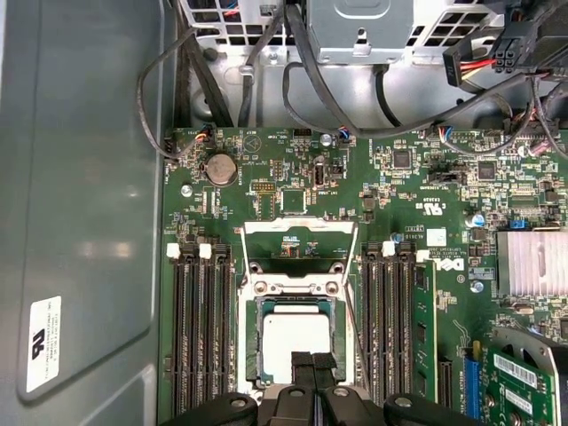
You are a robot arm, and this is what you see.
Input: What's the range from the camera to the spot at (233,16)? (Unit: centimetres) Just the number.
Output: 22.0
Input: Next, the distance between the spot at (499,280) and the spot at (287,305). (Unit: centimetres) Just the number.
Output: 14.3
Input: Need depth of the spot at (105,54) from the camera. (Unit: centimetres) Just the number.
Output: 16.6
